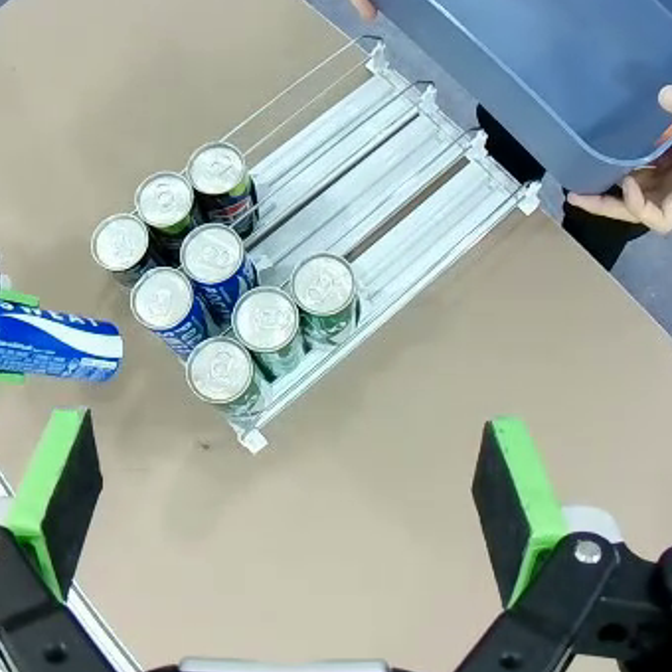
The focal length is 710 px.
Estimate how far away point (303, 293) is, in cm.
55.0
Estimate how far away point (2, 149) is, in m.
0.802
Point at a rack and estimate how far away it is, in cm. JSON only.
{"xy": [376, 180], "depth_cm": 72.5}
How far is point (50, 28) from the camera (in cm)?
86.1
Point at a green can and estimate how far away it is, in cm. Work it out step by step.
Pixel: (327, 295)
Edges: (298, 307), (356, 292)
Size in pixels = √((356 − 298)² + (307 − 292)²) = 60 px
Physical size ≈ 4.6 cm
Depth = focal length × physical size ÷ size in pixels = 710 × 4.6 ÷ 60 = 54.4 cm
